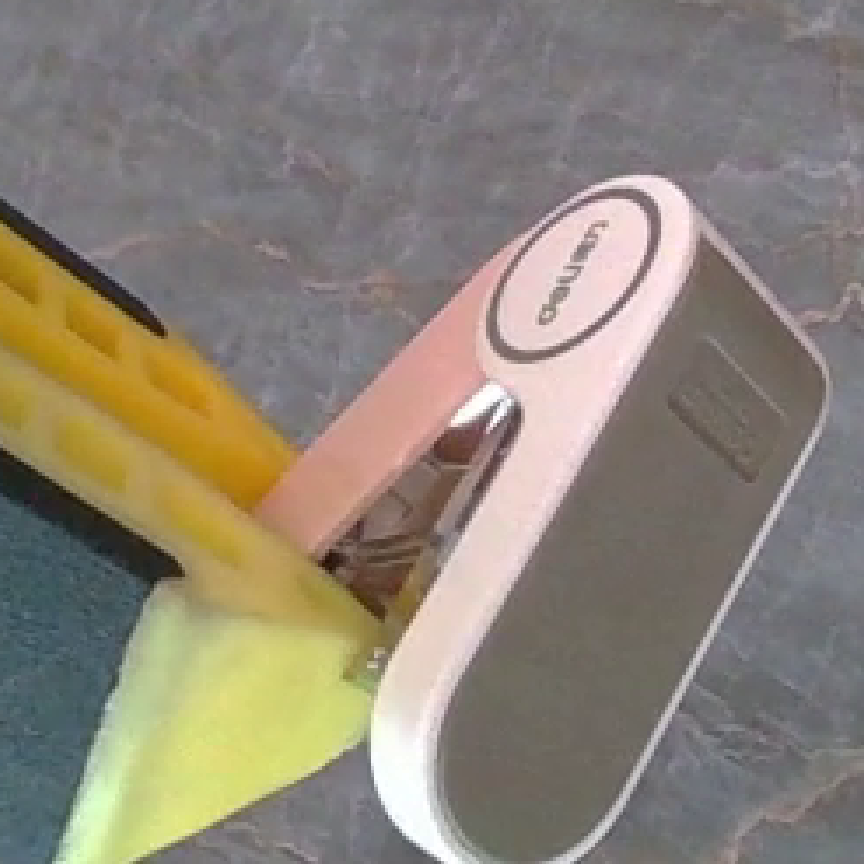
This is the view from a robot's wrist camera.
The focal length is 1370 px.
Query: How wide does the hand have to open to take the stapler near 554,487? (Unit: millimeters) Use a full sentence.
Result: The stapler near 554,487 has a width of 54 millimeters.
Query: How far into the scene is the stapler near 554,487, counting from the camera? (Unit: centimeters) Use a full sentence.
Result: The stapler near 554,487 is at a depth of 11.9 centimeters.
